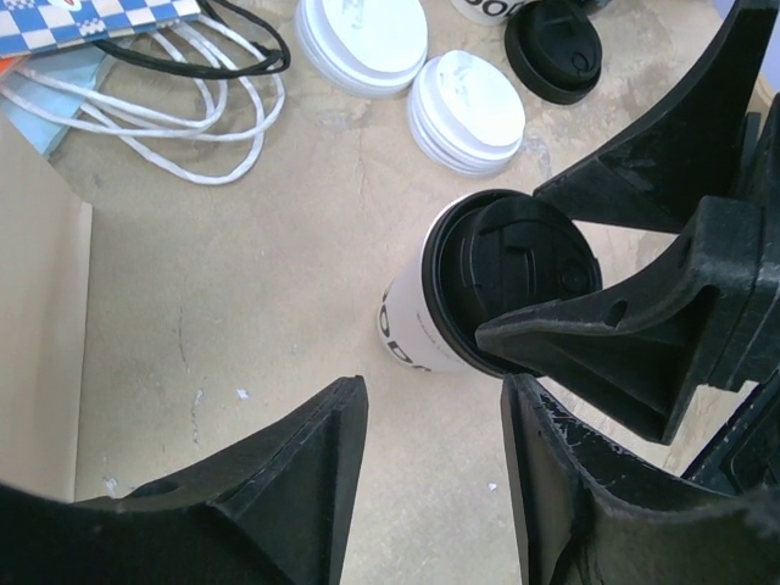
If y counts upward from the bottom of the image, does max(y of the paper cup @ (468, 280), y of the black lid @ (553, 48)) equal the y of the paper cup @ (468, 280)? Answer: no
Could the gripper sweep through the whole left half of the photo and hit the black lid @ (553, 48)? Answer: no
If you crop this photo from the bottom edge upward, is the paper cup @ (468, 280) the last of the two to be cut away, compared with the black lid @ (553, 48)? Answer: no
